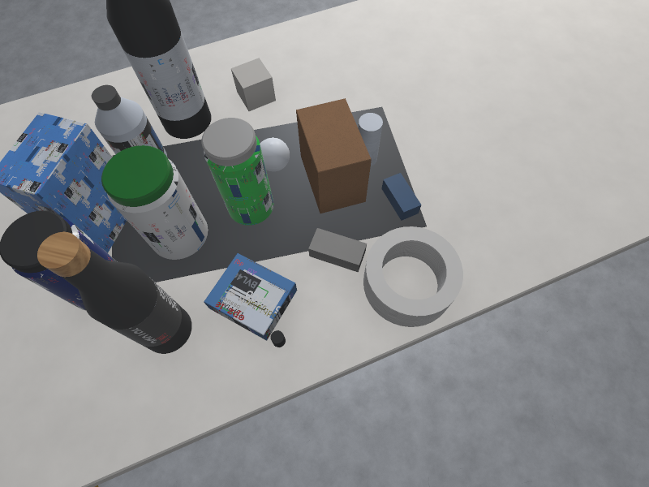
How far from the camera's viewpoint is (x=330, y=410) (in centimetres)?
110.7

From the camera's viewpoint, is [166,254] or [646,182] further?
[646,182]

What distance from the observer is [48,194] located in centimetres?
44.4

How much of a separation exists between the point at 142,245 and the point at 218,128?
21.2cm

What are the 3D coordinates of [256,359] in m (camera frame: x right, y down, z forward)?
(-0.081, 0.138, 0.502)

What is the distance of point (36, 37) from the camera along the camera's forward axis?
1.765 meters

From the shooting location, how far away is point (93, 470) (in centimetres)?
45.3

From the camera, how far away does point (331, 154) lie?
510mm

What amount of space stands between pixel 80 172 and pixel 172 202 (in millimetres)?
120

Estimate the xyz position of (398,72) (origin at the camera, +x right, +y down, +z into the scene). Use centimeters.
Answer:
(12.5, -28.7, 70.5)

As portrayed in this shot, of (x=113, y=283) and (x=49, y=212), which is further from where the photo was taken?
(x=49, y=212)

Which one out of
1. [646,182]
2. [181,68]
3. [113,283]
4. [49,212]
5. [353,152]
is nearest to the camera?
[113,283]

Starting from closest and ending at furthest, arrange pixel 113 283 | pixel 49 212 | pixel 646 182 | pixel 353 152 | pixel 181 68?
pixel 113 283 < pixel 49 212 < pixel 353 152 < pixel 181 68 < pixel 646 182

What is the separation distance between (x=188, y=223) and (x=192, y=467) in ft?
2.683

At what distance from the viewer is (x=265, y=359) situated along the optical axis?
50.2cm

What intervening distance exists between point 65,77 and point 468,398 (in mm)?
1849

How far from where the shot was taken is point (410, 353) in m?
1.168

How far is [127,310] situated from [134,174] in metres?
0.149

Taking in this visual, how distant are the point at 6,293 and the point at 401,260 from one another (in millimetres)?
515

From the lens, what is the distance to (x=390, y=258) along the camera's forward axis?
0.548 meters

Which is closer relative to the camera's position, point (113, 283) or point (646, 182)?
point (113, 283)

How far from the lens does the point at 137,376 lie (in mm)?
495

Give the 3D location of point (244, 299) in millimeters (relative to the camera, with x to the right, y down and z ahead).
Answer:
(-96, 67, 505)
